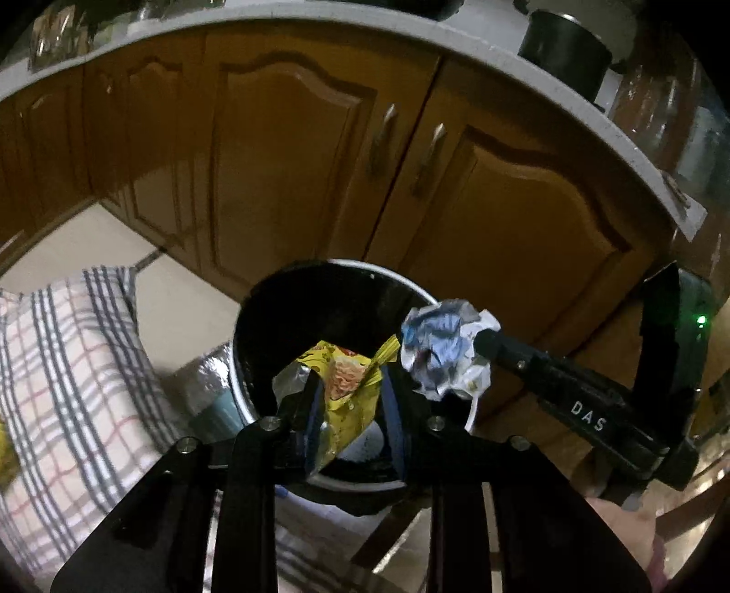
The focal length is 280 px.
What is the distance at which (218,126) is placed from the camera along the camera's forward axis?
437 mm

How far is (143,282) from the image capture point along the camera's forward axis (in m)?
0.761

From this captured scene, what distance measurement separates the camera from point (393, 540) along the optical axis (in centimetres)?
29.0

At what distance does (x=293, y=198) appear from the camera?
485 millimetres

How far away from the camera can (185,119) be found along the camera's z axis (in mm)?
449

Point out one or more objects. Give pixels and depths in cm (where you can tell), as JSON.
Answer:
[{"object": "crumpled yellow snack wrapper", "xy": [348, 388], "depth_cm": 12.6}, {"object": "dark pot", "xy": [566, 49]}, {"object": "round bin", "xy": [402, 279], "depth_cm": 27.8}, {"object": "checked cloth", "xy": [68, 365]}]

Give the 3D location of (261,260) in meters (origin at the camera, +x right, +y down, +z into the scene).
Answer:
(-0.212, -0.094, 0.630)

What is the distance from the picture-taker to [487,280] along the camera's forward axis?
16.98 inches

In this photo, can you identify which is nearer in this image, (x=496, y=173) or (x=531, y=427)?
(x=496, y=173)

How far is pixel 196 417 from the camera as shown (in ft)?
1.120

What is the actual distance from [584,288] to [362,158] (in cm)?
42.1

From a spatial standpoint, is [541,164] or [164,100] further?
[164,100]

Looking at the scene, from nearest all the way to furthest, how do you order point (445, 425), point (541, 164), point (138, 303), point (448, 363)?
point (445, 425)
point (448, 363)
point (541, 164)
point (138, 303)

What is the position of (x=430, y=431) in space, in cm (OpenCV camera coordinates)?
(2.3, 3.8, 7.4)

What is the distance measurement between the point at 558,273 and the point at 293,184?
47.6 centimetres

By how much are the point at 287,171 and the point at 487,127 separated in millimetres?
335

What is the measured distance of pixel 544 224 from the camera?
0.332 metres

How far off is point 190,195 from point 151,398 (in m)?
0.599
